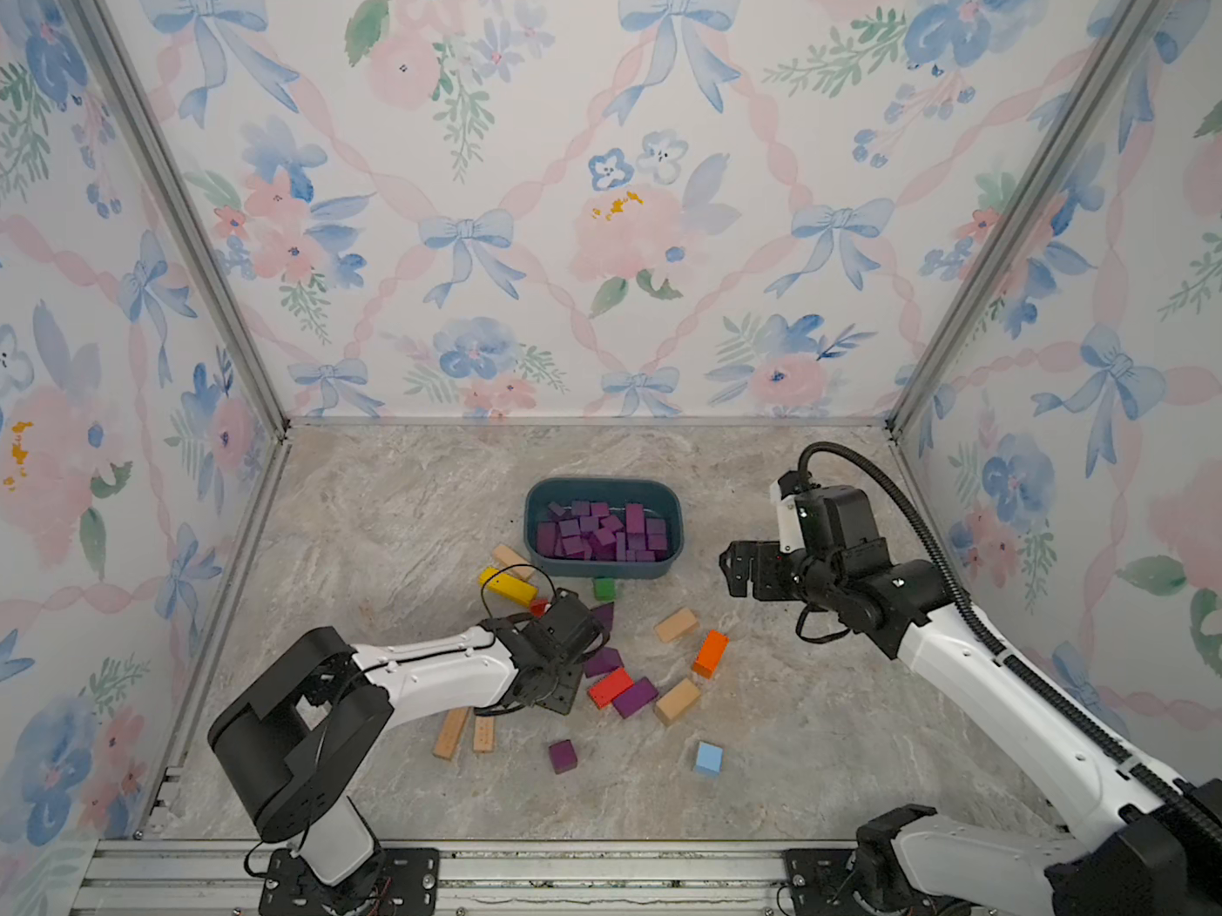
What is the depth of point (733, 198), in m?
0.942
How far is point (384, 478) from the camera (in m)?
1.147
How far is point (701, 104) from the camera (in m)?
0.849
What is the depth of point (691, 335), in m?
1.122
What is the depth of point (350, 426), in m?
1.221
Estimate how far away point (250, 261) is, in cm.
101.0
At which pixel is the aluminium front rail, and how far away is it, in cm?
(509, 908), 74.5 cm
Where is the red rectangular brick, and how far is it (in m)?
(602, 692), 0.903 m
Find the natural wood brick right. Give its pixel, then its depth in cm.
(684, 622), 96.5 cm
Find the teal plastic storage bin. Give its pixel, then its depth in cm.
(602, 528), 104.1 cm
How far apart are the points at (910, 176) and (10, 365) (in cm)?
111.8
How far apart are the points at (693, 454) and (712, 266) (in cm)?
33.3
